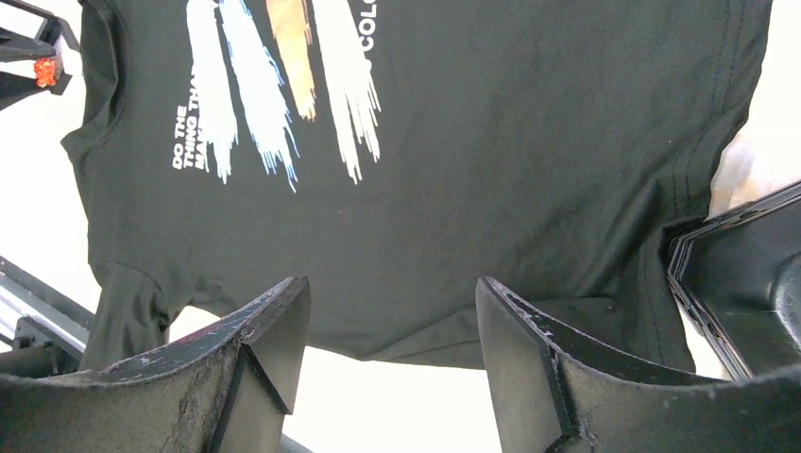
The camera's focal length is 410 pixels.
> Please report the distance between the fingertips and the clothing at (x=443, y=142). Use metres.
Close to 0.154 metres.
